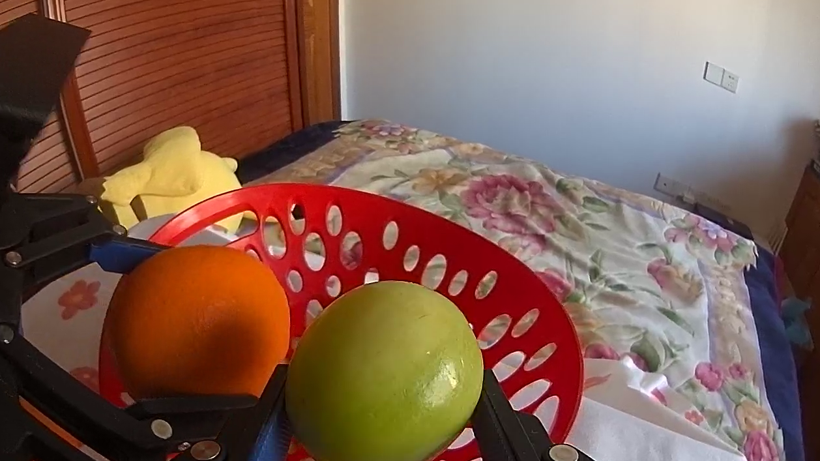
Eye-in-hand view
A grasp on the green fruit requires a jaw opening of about 5 cm.
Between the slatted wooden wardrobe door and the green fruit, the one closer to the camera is the green fruit.
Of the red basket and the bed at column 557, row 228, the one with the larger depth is the bed.
